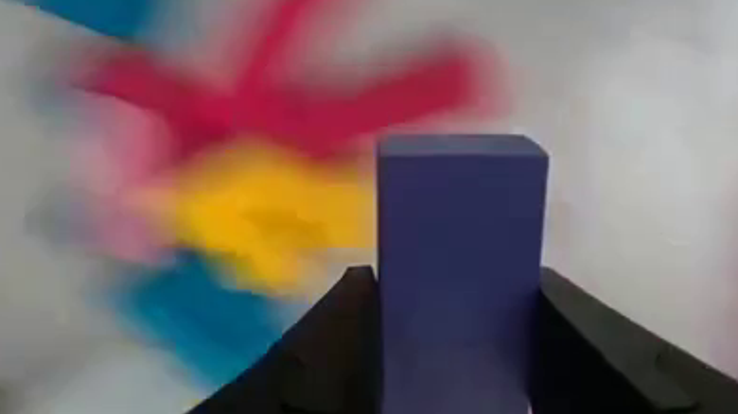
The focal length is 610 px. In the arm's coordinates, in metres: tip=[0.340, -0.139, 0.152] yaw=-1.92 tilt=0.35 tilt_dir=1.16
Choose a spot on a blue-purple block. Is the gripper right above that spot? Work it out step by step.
Blue-purple block: pixel (460, 309)
Where the gripper would land: (445, 300)
Offset right in the image ≈ 0.006 m
Offset up in the image ≈ 0.006 m
Image right, in the arm's axes = (cos(yaw), sin(yaw)) = (cos(-1.92), sin(-1.92)) = (-0.342, -0.940)
Image up, in the arm's axes = (-sin(yaw), cos(yaw)) = (0.940, -0.342)
Move = offset right × image right + offset up × image up = 0.006 × (-0.342, -0.940) + 0.006 × (0.940, -0.342) = (0.004, -0.008) m
Goal = tip + move = (0.340, -0.139) + (0.004, -0.008) = (0.344, -0.147) m
Length of the move = √(0.004² + (-0.008)²) = 0.009 m
Lined up (within 0.02 m)? 0.009 < 0.02, so yes
